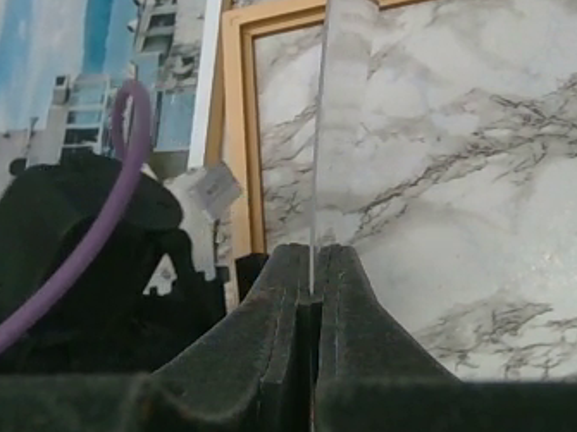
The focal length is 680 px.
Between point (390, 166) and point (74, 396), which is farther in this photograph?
point (390, 166)

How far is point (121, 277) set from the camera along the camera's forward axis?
0.284 metres

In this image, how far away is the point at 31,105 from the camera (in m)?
0.614

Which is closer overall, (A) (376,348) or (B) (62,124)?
(A) (376,348)

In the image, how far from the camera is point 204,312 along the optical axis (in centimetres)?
36.3

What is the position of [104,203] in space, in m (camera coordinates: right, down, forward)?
(-0.071, -0.005, 0.269)

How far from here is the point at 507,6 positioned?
49.0 centimetres

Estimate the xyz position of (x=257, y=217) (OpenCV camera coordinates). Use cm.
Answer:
(-2.2, 0.1, 51.6)

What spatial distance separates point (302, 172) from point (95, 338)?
0.255 meters

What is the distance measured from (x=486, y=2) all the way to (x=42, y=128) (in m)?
0.390

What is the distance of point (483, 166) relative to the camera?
1.549 ft

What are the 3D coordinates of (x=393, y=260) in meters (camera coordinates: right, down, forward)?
(0.075, 0.031, 0.480)

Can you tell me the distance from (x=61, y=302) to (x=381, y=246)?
0.864ft

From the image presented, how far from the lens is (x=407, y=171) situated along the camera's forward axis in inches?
19.32

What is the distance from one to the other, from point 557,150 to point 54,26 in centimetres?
45.4

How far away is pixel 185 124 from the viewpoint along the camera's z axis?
55.8 centimetres

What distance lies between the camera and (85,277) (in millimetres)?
274

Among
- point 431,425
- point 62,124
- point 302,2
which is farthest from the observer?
point 62,124

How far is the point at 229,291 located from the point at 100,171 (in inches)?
4.84

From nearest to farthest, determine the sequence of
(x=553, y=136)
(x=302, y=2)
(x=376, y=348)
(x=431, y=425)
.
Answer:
(x=431, y=425) → (x=376, y=348) → (x=553, y=136) → (x=302, y=2)

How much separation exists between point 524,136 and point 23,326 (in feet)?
1.147

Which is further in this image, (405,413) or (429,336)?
(429,336)

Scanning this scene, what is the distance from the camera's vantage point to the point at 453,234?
470mm
